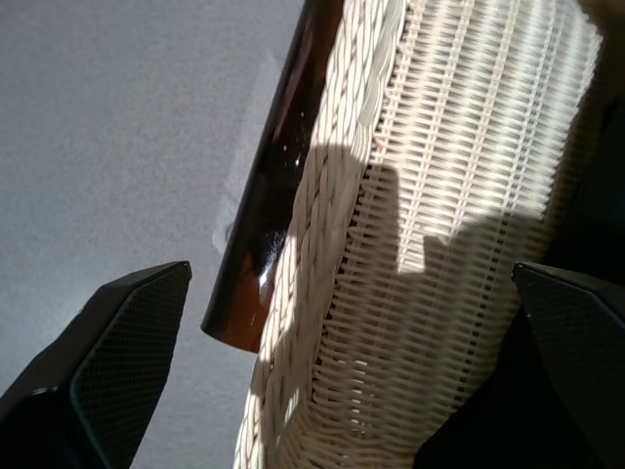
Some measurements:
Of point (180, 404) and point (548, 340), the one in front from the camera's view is point (548, 340).
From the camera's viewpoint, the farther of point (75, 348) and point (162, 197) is point (162, 197).
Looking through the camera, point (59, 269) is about 52.9 cm away.
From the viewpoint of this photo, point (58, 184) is 53.2 cm away.
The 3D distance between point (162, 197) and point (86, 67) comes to 21.8 cm.
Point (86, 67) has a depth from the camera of 53.5 cm.
